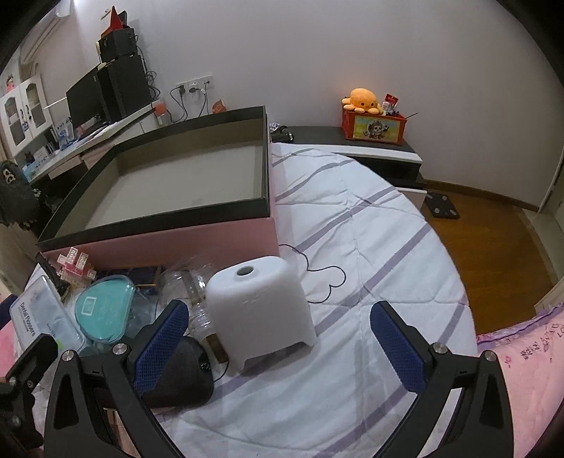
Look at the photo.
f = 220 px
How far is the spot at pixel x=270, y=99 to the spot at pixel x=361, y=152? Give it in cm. approximately 61.2cm
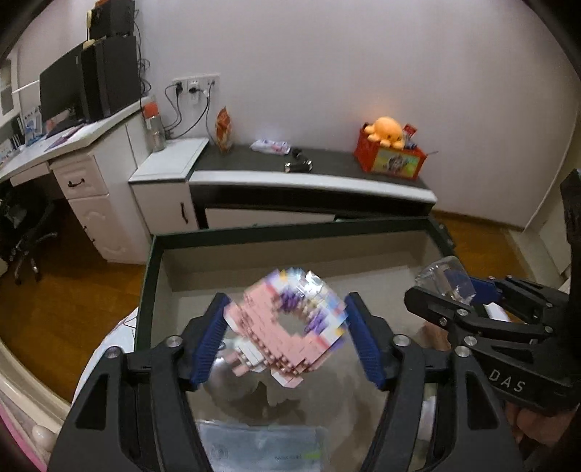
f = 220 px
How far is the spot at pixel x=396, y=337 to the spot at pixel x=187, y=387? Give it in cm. approximately 8.0cm
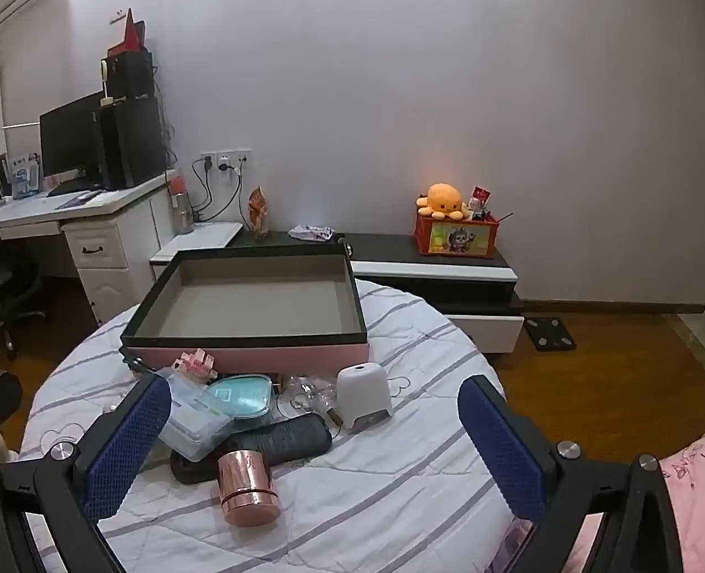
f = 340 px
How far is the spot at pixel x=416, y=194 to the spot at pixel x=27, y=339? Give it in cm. approximately 225.5cm
